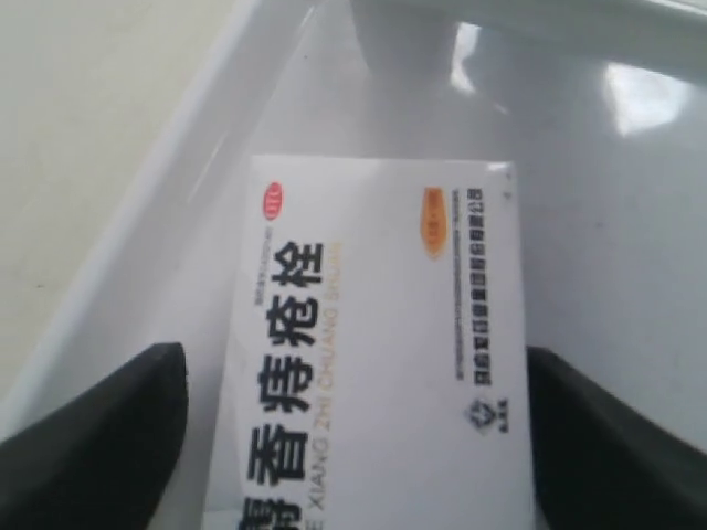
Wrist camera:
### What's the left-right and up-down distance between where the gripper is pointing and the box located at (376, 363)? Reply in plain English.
Aiming the tool tip at the box located at (376, 363) without moving forward requires 3 mm to the right and 18 mm up.

